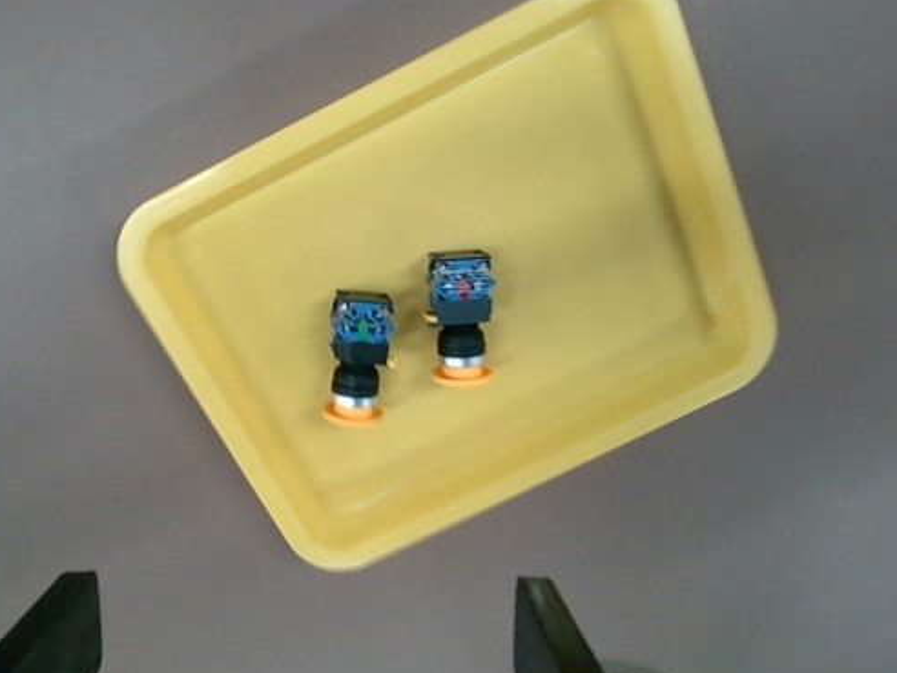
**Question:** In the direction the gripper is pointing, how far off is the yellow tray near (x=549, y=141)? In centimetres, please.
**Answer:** Roughly 27 cm.

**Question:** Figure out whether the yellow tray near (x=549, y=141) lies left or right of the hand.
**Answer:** Right.

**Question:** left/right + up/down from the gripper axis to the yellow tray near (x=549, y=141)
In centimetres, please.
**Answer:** 12 cm to the right, 14 cm up.

